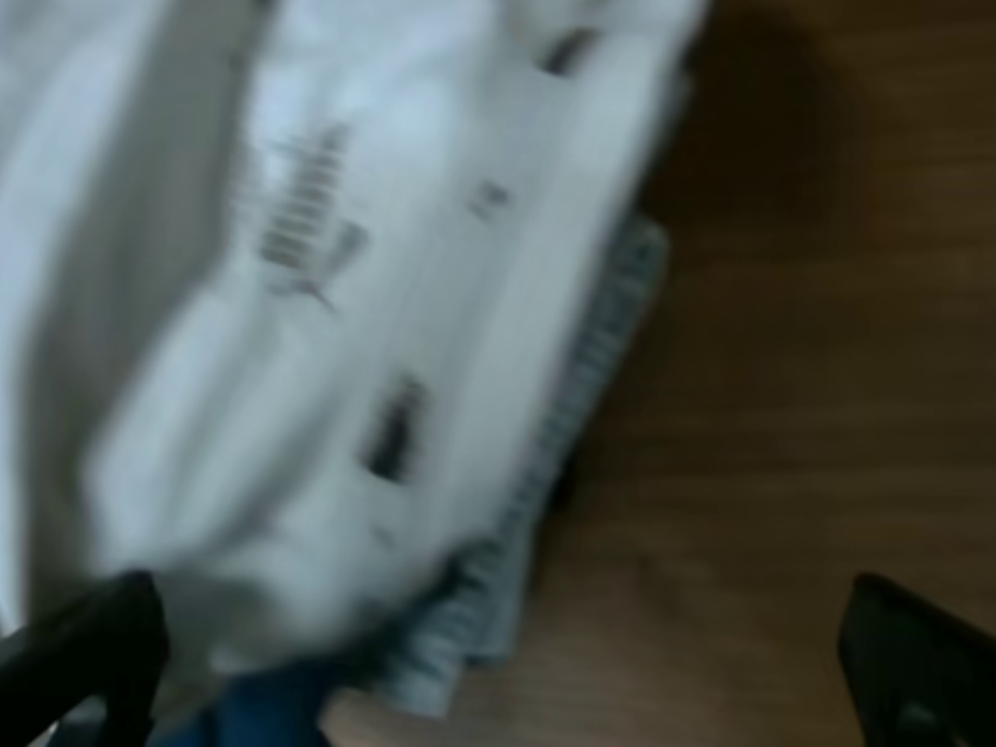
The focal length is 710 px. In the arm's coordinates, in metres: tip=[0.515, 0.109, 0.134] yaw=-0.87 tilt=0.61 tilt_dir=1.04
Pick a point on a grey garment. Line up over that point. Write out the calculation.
Grey garment: pixel (455, 635)
Going straight down, the gripper lands at: (600, 507)
Offset right in the picture ≈ -0.026 m
Offset up in the picture ≈ -0.023 m
Picture right, in the arm's axes = (cos(yaw), sin(yaw)) = (cos(-0.87), sin(-0.87)) = (0.645, -0.764)
Picture up, in the arm's axes = (-sin(yaw), cos(yaw)) = (0.764, 0.645)
Move = offset right × picture right + offset up × picture up = -0.026 × (0.645, -0.764) + (-0.023) × (0.764, 0.645) = (-0.034, 0.005) m
New position = tip + move = (0.515, 0.109) + (-0.034, 0.005) = (0.481, 0.114) m
Length of the move = √((-0.034)² + 0.005²) = 0.034 m
Lined up before the move (within 0.02 m)? 0.034 ≥ 0.02, so no
